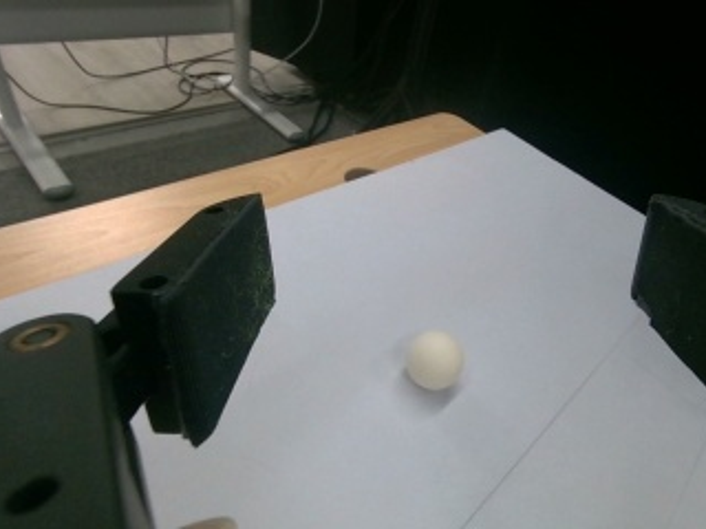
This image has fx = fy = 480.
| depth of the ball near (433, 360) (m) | 0.318 |
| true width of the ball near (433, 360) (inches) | 1.5 |
